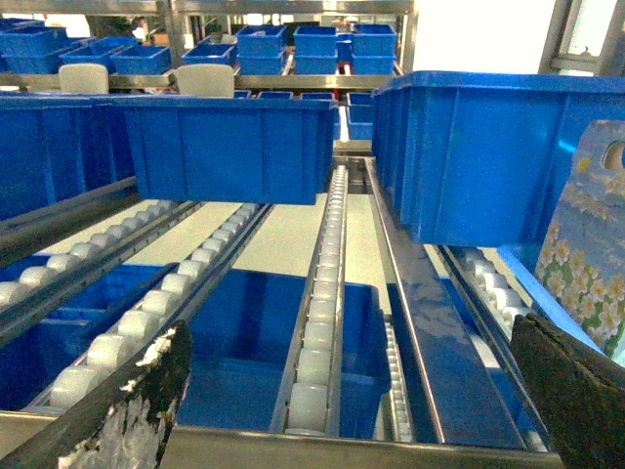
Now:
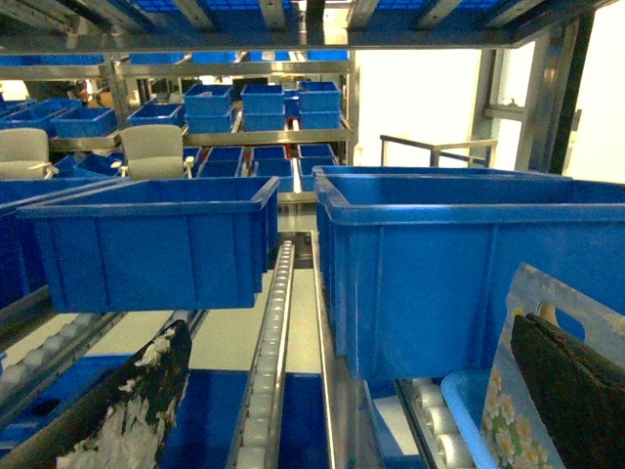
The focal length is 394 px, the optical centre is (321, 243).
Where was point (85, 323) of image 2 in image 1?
[165, 207]
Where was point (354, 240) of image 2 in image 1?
[429, 105]
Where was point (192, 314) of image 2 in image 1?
[258, 208]
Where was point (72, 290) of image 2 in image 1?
[155, 178]
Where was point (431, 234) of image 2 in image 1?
[503, 102]
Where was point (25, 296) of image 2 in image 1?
[114, 183]
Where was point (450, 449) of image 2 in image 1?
[501, 298]
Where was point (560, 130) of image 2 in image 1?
out of view
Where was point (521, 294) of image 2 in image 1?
[590, 145]
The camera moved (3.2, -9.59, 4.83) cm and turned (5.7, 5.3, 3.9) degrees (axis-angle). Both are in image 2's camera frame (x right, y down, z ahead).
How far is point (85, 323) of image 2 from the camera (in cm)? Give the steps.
Same point in image 1: (165, 207)
Lens distortion: small
Corrected for the turn = (165, 207) rotated by (-5.7, -5.3, -3.9) degrees = (121, 258)
Disparity in y = 258 - 323 = -65 px
Pixels from centre = 258 - 243 = 15 px
Depth = (focal length * move down - pixels from centre * move ahead) / disparity = (394 * (-9.59) - 15 * 4.83) / (-65) = (-3778.46 - 72.45) / (-65) = -3850.91 / (-65) = 59.2 cm
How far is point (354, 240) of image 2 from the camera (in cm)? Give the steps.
Same point in image 1: (429, 105)
Lens distortion: small
Corrected for the turn = (429, 105) rotated by (-5.7, -5.3, -3.9) degrees = (380, 144)
Disparity in y = 144 - 240 = -96 px
Pixels from centre = 144 - 243 = -99 px
Depth = (focal length * move down - pixels from centre * move ahead) / disparity = (394 * (-9.59) - (-99) * 4.83) / (-96) = (-3778.46 - (-478.17)) / (-96) = -3300.29 / (-96) = 34.4 cm
